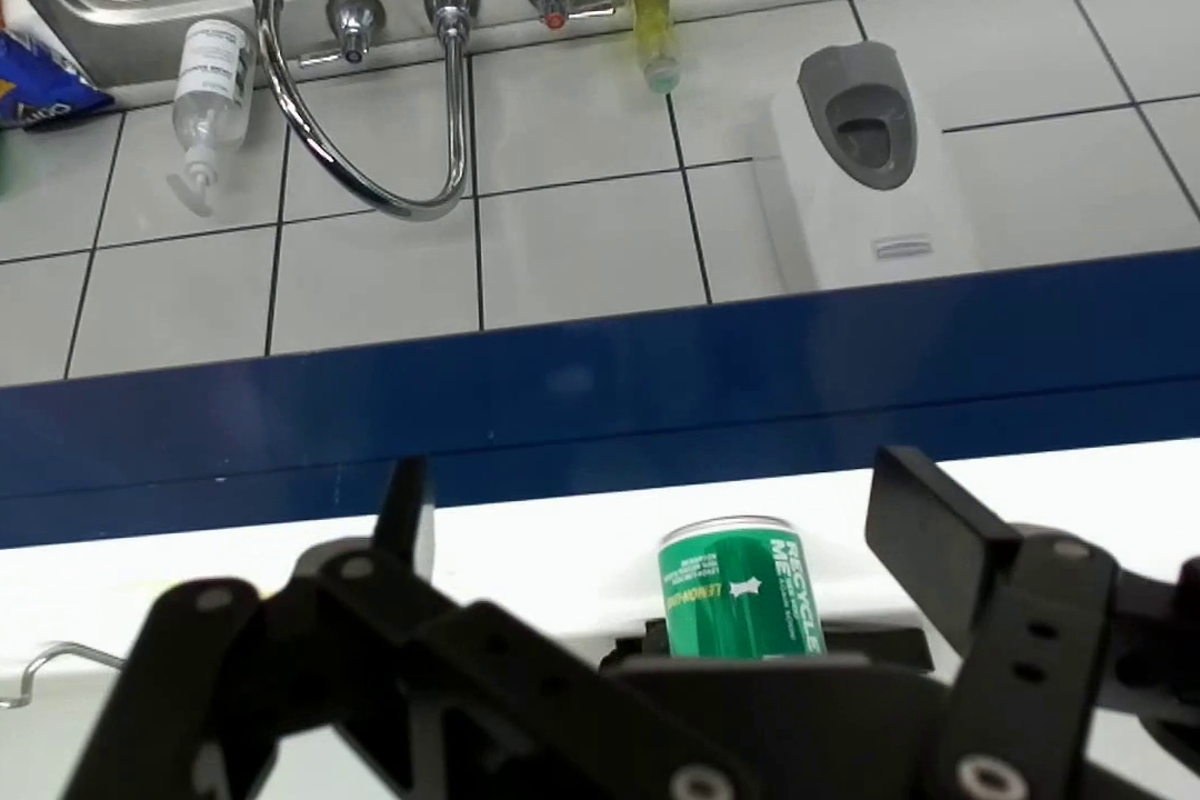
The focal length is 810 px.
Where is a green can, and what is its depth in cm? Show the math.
Pixel: (740, 607)
Endpoints: (665, 598), (808, 581)
Size in the image = √((808 − 665)² + (598 − 581)²) = 144 px
Physical size ≈ 5.4 cm
Distance from the camera = focal length × physical size ÷ size in the image = 810 × 5.4 ÷ 144 = 30.4 cm
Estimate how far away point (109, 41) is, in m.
0.855
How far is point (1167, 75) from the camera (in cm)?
75.0
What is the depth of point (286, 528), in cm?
30.2
